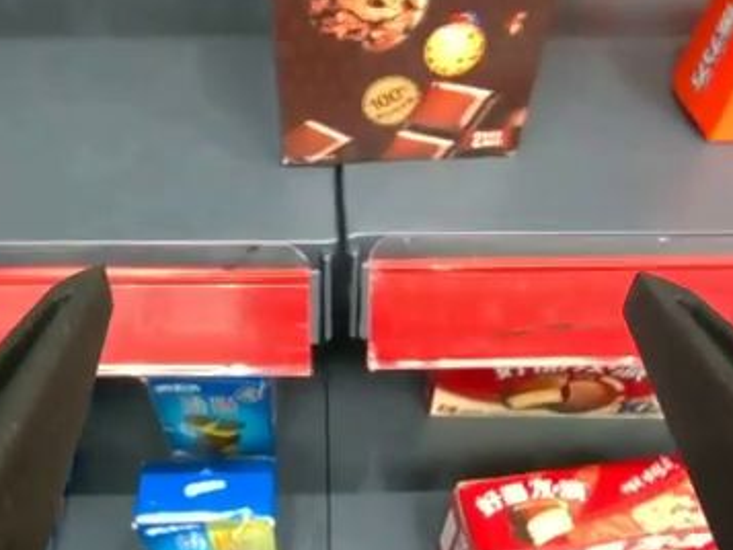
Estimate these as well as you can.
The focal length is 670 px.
For the log: distance between the spot at pixel (717, 239) and the spot at pixel (387, 232), in cm? A rough figure will do.

About 11 centimetres.

Distance of the spot at pixel (692, 415) from the lens, in cm? A rough figure will do.

About 11 centimetres.

What's the depth of the spot at pixel (85, 294) in this frame, in cm? A rough figure will do.

About 11 centimetres.

camera to the spot at pixel (717, 239) distance pls
Report lengths in cm. A rough figure will do.

About 23 centimetres.

What's the camera depth reading for the spot at pixel (387, 232), in cm? A rough figure will do.

About 23 centimetres.

